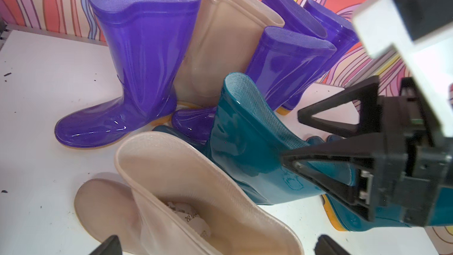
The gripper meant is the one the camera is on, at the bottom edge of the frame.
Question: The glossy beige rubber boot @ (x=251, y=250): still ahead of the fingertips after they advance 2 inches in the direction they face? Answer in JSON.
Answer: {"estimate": true}

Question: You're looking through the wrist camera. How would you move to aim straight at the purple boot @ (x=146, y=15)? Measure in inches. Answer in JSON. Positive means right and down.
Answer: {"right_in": -3.6, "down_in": -3.9}

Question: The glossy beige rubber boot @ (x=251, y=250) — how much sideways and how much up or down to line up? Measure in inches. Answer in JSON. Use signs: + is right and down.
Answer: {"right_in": 1.4, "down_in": 4.4}

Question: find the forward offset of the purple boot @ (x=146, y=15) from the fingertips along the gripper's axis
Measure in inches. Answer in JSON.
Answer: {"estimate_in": 9.0}

